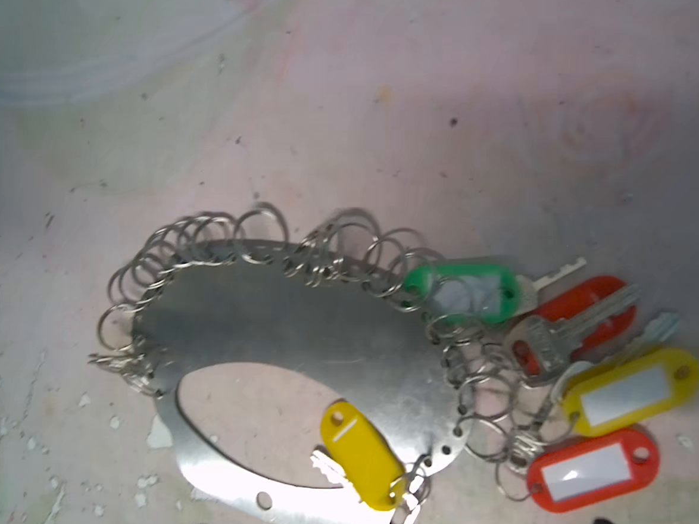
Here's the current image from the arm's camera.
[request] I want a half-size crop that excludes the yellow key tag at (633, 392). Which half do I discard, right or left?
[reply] right
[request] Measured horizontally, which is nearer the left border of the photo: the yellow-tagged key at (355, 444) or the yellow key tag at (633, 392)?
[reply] the yellow-tagged key
